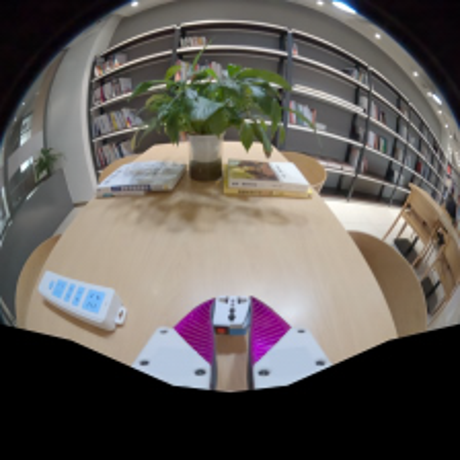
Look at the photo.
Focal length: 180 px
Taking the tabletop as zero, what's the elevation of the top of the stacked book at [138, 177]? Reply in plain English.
It reaches 1.4 inches.
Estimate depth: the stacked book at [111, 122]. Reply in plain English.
That's 54.1 inches.
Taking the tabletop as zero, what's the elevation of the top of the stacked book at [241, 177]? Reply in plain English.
Its top is 1.7 inches up.
